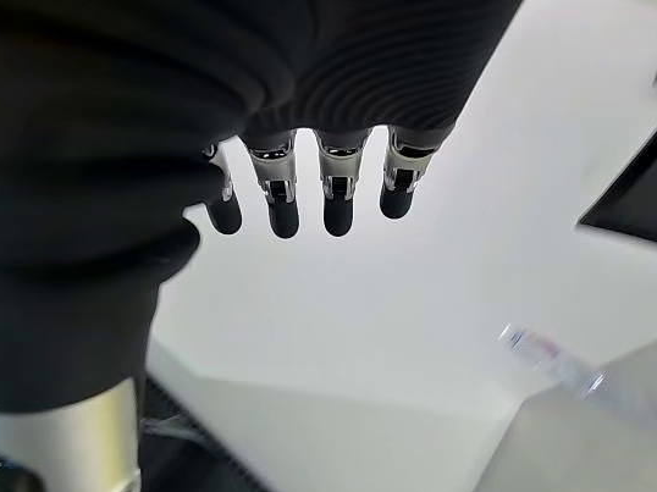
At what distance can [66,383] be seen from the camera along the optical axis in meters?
0.068

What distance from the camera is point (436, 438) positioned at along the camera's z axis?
0.810 metres

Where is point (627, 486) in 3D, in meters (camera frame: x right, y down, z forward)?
(0.354, 0.285, 0.444)

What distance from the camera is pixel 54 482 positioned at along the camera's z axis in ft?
0.255

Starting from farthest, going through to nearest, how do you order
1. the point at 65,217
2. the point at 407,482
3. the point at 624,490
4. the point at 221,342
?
the point at 221,342
the point at 407,482
the point at 624,490
the point at 65,217

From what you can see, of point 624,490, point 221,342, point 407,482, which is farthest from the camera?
point 221,342

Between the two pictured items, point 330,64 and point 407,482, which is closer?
point 330,64

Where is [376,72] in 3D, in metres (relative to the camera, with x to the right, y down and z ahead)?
(0.008, -0.030, 0.069)

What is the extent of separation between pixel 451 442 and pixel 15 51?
0.933 m

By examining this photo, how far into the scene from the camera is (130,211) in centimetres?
6.1

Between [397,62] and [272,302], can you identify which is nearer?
[397,62]

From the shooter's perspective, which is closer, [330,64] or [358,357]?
[330,64]

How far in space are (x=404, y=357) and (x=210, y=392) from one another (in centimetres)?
45.8

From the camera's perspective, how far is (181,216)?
2.74 inches

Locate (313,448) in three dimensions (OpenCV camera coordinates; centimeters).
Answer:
(-3.3, 44.1, 81.9)

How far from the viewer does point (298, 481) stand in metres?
0.806

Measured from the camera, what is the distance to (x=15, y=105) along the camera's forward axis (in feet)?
0.142

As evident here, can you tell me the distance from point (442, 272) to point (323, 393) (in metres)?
0.376

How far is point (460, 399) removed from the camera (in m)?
0.809

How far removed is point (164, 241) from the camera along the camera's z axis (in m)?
0.068

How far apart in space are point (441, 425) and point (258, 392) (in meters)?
0.409

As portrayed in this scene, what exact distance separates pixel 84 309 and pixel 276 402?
0.866 m
